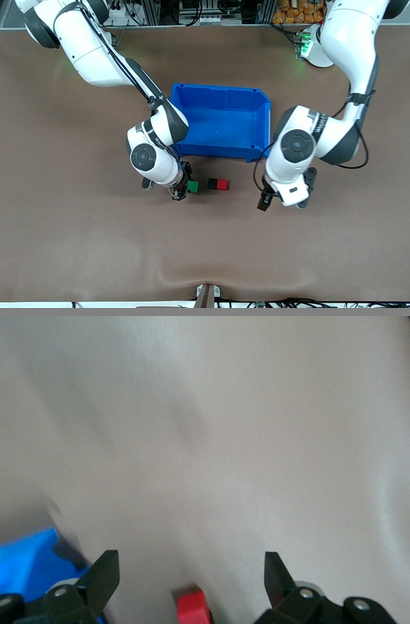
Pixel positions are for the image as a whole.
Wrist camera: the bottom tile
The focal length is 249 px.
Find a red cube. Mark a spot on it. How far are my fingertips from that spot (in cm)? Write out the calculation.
Where the fingertips would meet: at (191, 566), depth ≈ 16.4 cm
Red cube: at (192, 609), depth ≈ 30.8 cm
Ahead = object depth - fingertip depth = 30.8 - 16.4 = 14.4 cm
Right of the fingertips ≈ -0.8 cm
Down from the fingertips ≈ 10.7 cm
Straight-line distance = √(ahead² + right² + down²) = √(14.4² + (-0.8)² + 10.7²) = 18.0 cm
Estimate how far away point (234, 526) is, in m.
0.321
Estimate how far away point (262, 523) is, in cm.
32.1
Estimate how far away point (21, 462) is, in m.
0.300
